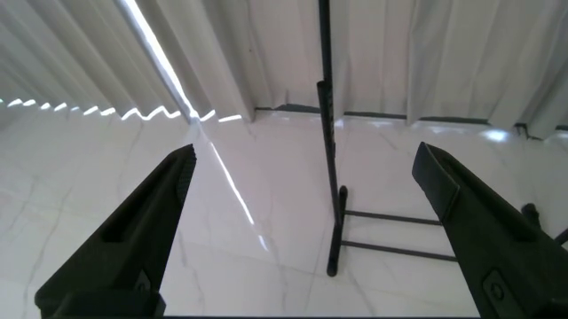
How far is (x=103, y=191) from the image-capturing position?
1.60 meters

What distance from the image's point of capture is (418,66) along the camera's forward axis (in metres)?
1.30

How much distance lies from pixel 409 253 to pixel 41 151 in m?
2.33

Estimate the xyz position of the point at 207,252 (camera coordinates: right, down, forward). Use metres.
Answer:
(-0.328, 0.404, 1.265)

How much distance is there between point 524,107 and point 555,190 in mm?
366

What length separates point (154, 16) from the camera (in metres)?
1.34

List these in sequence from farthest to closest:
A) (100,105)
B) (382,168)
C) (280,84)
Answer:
(100,105), (280,84), (382,168)

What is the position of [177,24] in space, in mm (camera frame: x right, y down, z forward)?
(-490, -646, 1349)

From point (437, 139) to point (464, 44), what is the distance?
0.44 m

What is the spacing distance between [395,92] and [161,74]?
1.27 m

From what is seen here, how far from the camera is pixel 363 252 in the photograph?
1147 mm

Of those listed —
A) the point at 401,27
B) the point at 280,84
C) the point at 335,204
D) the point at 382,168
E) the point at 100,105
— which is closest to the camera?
the point at 335,204

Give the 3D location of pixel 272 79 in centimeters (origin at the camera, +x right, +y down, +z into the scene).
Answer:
(-5.0, -46.9, 165.3)

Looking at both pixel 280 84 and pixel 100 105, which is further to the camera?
pixel 100 105

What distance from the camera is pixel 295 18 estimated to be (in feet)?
4.29

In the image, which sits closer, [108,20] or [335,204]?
[335,204]

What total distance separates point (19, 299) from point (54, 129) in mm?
1251

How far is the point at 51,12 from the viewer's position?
1510 mm

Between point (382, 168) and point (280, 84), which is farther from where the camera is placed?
point (280, 84)

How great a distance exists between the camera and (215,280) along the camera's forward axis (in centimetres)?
117.9

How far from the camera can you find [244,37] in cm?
147.5

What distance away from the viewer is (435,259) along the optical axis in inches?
42.49

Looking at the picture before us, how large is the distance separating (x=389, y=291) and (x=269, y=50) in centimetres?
125.6
